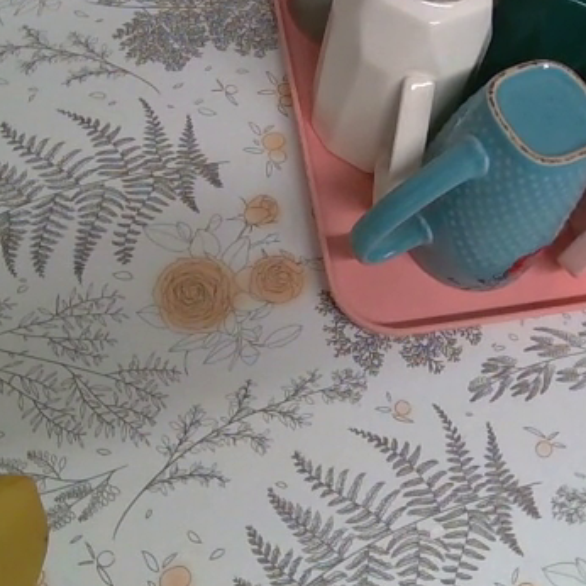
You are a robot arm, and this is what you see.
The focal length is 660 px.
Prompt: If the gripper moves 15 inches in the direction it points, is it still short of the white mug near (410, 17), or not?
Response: nope

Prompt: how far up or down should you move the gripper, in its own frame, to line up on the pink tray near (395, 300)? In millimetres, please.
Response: It's 95 millimetres down in the gripper's frame.

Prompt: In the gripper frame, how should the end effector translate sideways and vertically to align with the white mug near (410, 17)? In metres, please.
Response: It's 0.020 metres right and 0.042 metres up.

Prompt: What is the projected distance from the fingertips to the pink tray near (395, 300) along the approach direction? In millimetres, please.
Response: That'd be 227 millimetres.

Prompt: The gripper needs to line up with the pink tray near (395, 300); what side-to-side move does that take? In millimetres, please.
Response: It's 16 millimetres right.

